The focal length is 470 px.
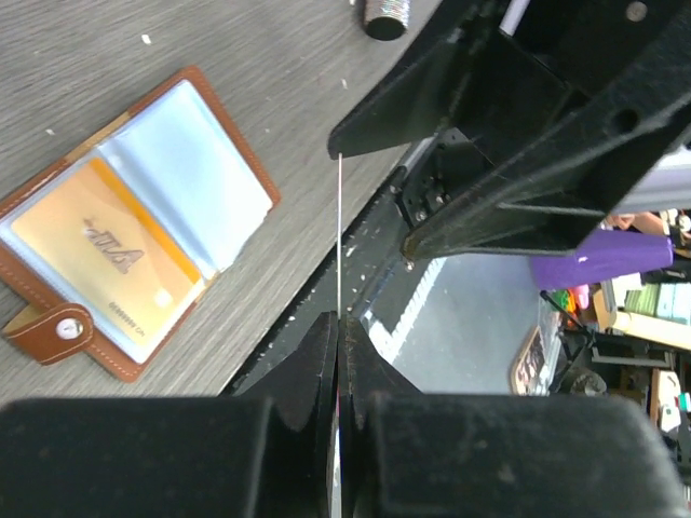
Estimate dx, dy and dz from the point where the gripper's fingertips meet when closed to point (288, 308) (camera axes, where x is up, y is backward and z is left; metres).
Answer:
(-0.017, -0.195, 0.038)

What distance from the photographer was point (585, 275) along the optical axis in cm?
78.3

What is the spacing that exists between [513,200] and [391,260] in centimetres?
29.2

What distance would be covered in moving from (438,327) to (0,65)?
44.3 centimetres

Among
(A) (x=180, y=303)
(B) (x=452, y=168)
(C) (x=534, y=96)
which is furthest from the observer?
(B) (x=452, y=168)

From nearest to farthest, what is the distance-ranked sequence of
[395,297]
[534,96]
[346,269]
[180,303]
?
1. [534,96]
2. [180,303]
3. [346,269]
4. [395,297]

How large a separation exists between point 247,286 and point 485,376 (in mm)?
430

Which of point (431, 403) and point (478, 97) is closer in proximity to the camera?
point (431, 403)

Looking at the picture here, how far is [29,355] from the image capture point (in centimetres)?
21.0

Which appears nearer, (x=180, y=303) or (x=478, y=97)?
(x=478, y=97)

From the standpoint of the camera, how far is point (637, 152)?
0.161m

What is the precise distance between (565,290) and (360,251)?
0.629 meters

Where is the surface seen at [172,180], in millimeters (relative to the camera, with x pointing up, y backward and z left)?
(44, -260, 97)

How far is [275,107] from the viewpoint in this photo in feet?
1.116

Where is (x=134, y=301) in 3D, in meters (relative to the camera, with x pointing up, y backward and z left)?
(-0.022, -0.239, 0.109)

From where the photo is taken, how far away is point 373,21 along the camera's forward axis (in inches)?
16.70

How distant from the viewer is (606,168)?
0.562 ft

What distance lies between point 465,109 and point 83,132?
0.621 feet

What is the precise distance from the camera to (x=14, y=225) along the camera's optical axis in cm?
19.8

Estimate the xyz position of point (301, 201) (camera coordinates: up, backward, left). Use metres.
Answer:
(0.044, -0.359, 0.034)

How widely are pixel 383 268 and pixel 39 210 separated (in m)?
0.298

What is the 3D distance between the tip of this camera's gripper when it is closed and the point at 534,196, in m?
0.087

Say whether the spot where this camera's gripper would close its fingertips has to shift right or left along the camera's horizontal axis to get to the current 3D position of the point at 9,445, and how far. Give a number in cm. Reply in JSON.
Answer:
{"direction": "left", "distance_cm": 1.9}

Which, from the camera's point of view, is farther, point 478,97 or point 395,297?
point 395,297

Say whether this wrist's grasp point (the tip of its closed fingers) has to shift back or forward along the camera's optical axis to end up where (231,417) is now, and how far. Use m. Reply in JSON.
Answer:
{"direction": "back", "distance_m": 0.117}

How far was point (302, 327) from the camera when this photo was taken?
0.355 metres

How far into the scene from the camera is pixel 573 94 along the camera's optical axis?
181 mm
